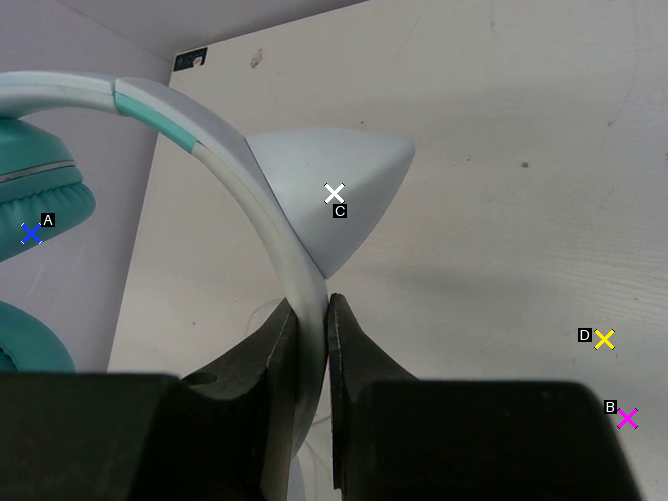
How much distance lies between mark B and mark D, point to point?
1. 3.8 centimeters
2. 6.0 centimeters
2
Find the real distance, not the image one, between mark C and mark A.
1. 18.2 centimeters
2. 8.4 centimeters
2
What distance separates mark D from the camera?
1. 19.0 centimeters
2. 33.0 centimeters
2
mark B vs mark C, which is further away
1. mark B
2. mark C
1
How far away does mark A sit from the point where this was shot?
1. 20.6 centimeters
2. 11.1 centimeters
2
